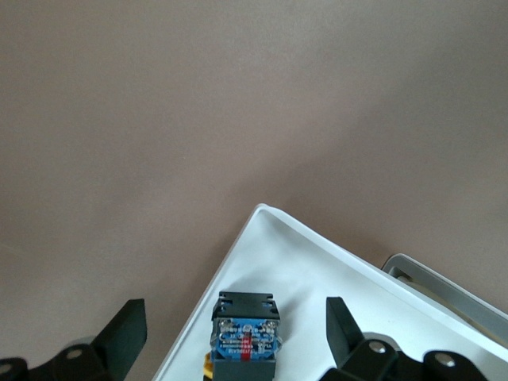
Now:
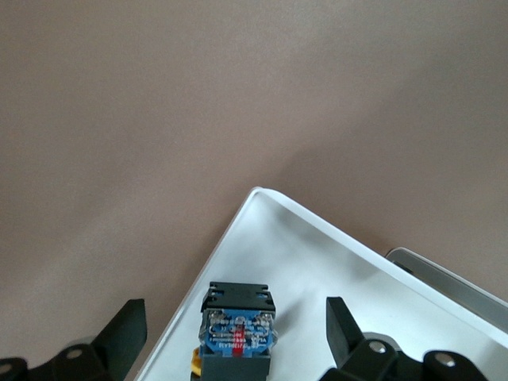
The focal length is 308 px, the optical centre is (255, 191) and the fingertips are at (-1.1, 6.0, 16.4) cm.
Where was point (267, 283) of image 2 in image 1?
[272, 292]
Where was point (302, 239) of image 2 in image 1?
[304, 252]
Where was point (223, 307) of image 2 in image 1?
[231, 316]
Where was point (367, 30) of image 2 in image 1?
[363, 35]
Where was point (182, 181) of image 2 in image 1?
[191, 194]
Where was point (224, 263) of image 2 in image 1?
[231, 273]
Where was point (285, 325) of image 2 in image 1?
[288, 330]
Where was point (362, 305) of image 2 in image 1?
[360, 311]
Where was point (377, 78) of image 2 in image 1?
[373, 83]
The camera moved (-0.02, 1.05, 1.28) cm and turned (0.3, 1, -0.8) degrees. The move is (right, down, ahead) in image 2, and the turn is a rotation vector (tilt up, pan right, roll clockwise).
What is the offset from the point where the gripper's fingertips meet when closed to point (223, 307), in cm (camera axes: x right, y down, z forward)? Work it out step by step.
Match in image 1: (231, 316)
Lens distortion: small
With the camera's turn undone = (231, 316) rotated by (-0.3, -1, 0.8) degrees = (224, 318)
Parallax in y = 318 − 307 = 11 px
Pixels from centre = 318 − 191 = 127 px
Depth = (focal length × move down − pixels from centre × move ahead) ÷ parallax = (308 × 1.05 − 127 × 1.28) ÷ 11 = (323.4 − 162.56) ÷ 11 = 160.84 ÷ 11 = 14.6 cm
Right of the camera = (x − centre x) × depth ÷ focal length = (223 − 255) × 14.6 ÷ 308 = -1.5 cm
Down from the camera = (y − centre y) × depth ÷ focal length = (307 − 191) × 14.6 ÷ 308 = 5.5 cm
From the fingertips = (right, down, depth) − fingertips = (-1.5, 5.5, 14.6) − (-1.1, 6.0, 16.4) = (-0.4, -0.5, -1.8) cm
Between the fingers? yes
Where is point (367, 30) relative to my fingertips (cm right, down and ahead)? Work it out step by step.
Match in image 1: (363, 35)
Lens distortion: small
With the camera's turn undone = (363, 35) rotated by (-0.3, -1, 0.8) degrees = (359, 39)
Parallax in y = 39 − 30 = 9 px, too small to triangulate
Depth by eye ≈ 23.1 cm
Right of the camera ≈ 8.5 cm
Down from the camera ≈ -12.2 cm
From the fingertips = (right, down, depth) − fingertips = (8.5, -12.2, 23.1) − (-1.1, 6.0, 16.4) = (9.6, -18.2, 6.7) cm
Between the fingers? no
